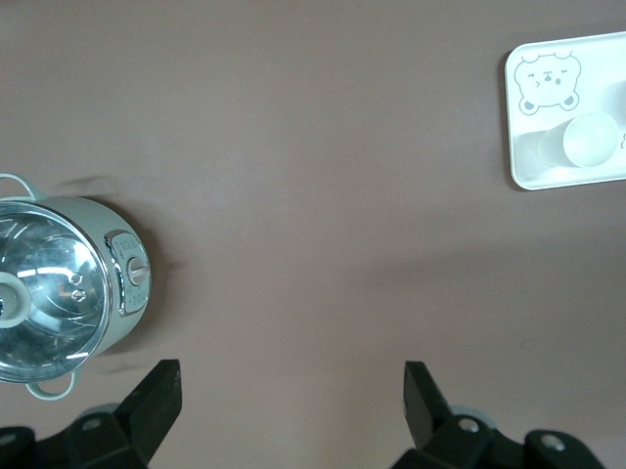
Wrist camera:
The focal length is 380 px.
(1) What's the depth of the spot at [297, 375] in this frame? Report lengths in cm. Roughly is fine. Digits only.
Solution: 64
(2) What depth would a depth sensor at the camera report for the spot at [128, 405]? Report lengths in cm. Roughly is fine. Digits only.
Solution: 12
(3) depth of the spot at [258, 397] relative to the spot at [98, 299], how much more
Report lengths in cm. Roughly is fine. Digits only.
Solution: 11
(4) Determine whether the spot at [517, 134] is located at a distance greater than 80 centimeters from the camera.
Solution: No
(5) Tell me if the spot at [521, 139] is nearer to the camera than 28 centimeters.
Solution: No
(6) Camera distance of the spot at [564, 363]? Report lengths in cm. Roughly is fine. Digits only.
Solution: 63
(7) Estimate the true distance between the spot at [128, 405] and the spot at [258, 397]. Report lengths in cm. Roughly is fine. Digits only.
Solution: 57
